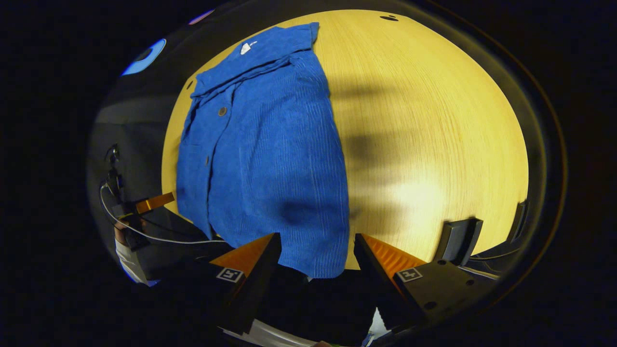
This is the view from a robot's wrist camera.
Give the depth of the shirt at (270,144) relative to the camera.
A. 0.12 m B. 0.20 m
B
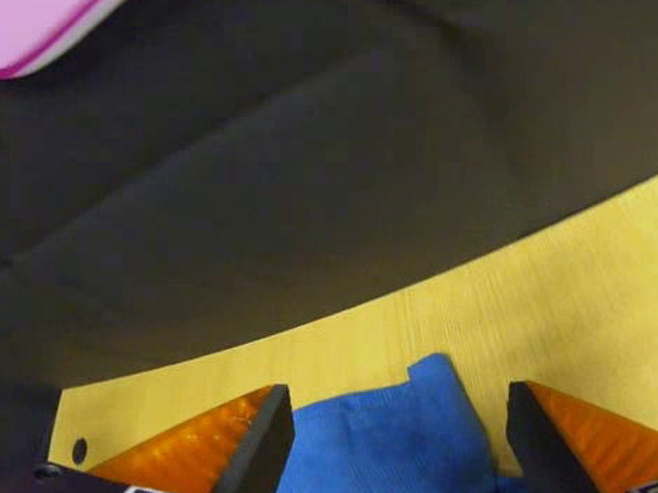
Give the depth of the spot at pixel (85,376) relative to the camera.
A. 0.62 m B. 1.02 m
A
